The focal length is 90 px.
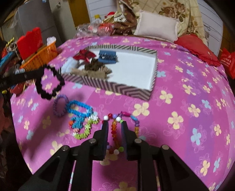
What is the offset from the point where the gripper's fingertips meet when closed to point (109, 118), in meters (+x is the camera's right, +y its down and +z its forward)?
(-0.009, 0.001, 0.051)

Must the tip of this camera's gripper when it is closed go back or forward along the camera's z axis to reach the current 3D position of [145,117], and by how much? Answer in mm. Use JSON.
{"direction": "forward", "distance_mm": 44}

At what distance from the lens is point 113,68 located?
0.286 metres

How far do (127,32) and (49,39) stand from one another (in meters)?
0.683

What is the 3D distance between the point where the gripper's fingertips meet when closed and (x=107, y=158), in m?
0.068

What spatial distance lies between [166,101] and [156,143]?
0.342 ft

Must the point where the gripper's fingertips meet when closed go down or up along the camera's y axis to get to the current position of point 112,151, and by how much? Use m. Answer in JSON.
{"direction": "down", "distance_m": 0.054}

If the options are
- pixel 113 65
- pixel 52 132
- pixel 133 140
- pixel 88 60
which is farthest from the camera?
pixel 88 60

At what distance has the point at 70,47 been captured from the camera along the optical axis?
553mm

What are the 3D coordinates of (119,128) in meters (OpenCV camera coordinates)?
(0.012, 0.054, 0.167)

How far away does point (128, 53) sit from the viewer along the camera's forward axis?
0.336m

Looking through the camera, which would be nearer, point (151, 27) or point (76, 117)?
point (76, 117)

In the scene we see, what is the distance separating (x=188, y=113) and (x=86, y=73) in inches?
11.72

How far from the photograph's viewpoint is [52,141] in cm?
16.0

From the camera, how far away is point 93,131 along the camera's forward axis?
17.0cm

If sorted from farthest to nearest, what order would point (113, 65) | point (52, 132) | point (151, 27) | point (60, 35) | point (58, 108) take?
1. point (60, 35)
2. point (151, 27)
3. point (113, 65)
4. point (58, 108)
5. point (52, 132)

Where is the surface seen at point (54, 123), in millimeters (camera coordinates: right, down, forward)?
(-151, 60, 190)

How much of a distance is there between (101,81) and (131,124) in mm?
117

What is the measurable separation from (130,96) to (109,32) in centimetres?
81.6

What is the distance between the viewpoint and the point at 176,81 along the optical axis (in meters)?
0.223

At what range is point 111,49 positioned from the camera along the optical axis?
0.358 m

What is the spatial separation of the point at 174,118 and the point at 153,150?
133 mm

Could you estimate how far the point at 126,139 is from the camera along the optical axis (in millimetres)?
83

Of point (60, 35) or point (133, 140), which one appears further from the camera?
point (60, 35)

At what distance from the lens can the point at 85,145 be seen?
70mm

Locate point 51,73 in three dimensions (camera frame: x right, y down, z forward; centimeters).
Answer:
(-30.5, -13.4, 35.5)
